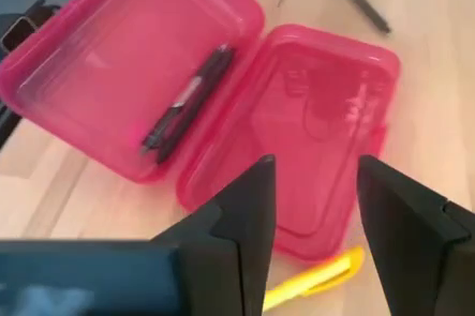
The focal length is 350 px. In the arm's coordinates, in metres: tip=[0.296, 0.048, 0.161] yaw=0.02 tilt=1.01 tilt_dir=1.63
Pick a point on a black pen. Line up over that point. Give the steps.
Black pen: at (212, 76)
Spot straight below the gripper: (312, 290)
Error right in the image ≈ -0.087 m
Error up in the image ≈ 0.191 m
Image right, in the arm's axes = (cos(yaw), sin(yaw)) = (cos(0.02), sin(0.02)) = (1.000, 0.020)
Image up, in the arm's axes = (-sin(yaw), cos(yaw)) = (-0.020, 1.000)
Move = error right * image right + error up * image up = -0.087 * (1.000, 0.020) + 0.191 * (-0.020, 1.000) = (-0.091, 0.189) m
Target = tip + move = (0.296, 0.048) + (-0.091, 0.189) = (0.205, 0.237) m
Length of the move = sqrt((-0.091)^2 + 0.189^2) = 0.210 m
Lined up before the move (within 0.02 m)? 0.210 >= 0.02, so no
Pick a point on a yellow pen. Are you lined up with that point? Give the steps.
Yellow pen: at (337, 271)
Spot straight below the gripper: (312, 290)
Error right in the image ≈ 0.018 m
Error up in the image ≈ 0.012 m
Image right, in the arm's axes = (cos(yaw), sin(yaw)) = (cos(0.02), sin(0.02)) = (1.000, 0.020)
Image up, in the arm's axes = (-sin(yaw), cos(yaw)) = (-0.020, 1.000)
Move = error right * image right + error up * image up = 0.018 * (1.000, 0.020) + 0.012 * (-0.020, 1.000) = (0.018, 0.012) m
Target = tip + move = (0.296, 0.048) + (0.018, 0.012) = (0.314, 0.060) m
Length of the move = sqrt(0.018^2 + 0.012^2) = 0.022 m
Lined up (within 0.02 m)? 0.022 >= 0.02, so no
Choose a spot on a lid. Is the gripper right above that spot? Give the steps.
Lid: at (93, 78)
Spot straight below the gripper: (312, 290)
Error right in the image ≈ -0.173 m
Error up in the image ≈ 0.151 m
Image right, in the arm's axes = (cos(yaw), sin(yaw)) = (cos(0.02), sin(0.02)) = (1.000, 0.020)
Image up, in the arm's axes = (-sin(yaw), cos(yaw)) = (-0.020, 1.000)
Move = error right * image right + error up * image up = -0.173 * (1.000, 0.020) + 0.151 * (-0.020, 1.000) = (-0.176, 0.148) m
Target = tip + move = (0.296, 0.048) + (-0.176, 0.148) = (0.120, 0.196) m
Length of the move = sqrt((-0.176)^2 + 0.148^2) = 0.230 m
Lined up (within 0.02 m)? 0.230 >= 0.02, so no
